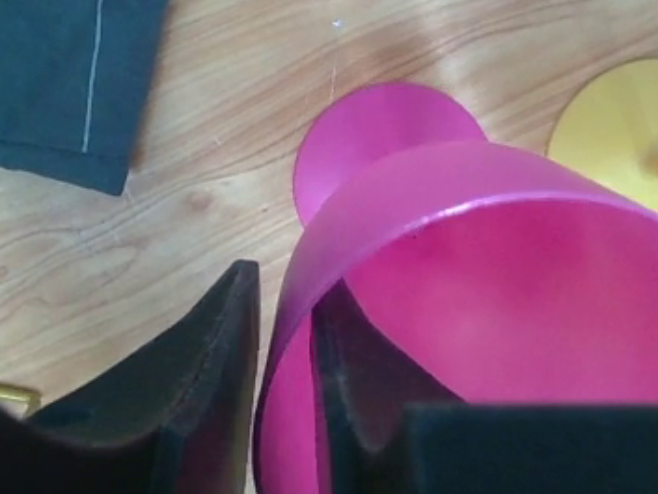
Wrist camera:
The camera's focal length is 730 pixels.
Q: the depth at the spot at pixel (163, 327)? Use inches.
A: 11.4 in
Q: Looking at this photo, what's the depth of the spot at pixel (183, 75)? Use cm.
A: 25.4 cm
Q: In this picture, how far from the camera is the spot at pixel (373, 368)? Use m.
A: 0.093 m
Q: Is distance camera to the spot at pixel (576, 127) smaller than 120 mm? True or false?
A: false
